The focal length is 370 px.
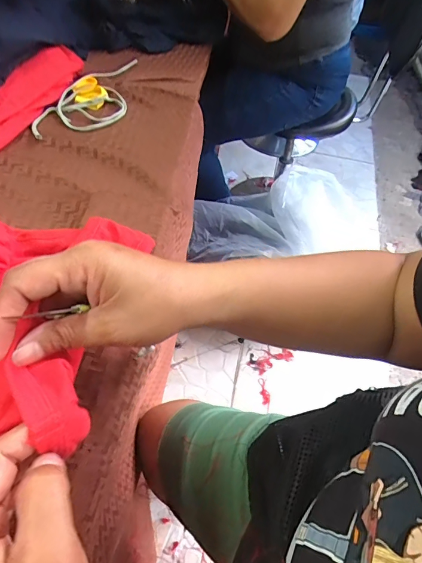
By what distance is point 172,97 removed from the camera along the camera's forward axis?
2.197 ft

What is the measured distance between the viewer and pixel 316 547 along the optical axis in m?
0.230

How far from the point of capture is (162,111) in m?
0.637

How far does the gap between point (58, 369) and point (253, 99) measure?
96.7cm

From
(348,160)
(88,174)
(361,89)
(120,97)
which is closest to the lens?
(88,174)

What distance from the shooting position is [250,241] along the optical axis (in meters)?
0.995

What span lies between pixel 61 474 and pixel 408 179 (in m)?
1.951

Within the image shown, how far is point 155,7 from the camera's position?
3.015 ft

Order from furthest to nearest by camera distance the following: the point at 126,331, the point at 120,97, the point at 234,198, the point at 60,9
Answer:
the point at 234,198, the point at 60,9, the point at 120,97, the point at 126,331

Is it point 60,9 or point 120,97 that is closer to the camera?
point 120,97

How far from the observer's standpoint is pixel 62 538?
0.148 meters

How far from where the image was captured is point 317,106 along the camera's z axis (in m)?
1.001

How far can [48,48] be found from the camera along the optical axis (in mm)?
626

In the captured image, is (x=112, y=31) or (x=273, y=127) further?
(x=273, y=127)

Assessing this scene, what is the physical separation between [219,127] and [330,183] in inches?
15.60

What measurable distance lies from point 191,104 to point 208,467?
0.579 meters

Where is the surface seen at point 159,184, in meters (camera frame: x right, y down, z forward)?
(-0.071, -0.133, 0.514)

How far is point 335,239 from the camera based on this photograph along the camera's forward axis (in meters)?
1.435

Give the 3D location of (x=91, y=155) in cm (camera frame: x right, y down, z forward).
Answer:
(-17.3, -18.2, 54.0)

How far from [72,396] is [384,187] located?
1.805m

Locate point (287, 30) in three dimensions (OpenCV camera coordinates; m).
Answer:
(0.167, -0.546, 0.810)

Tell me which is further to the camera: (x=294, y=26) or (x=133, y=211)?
(x=294, y=26)

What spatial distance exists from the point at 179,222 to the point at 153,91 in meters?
0.309
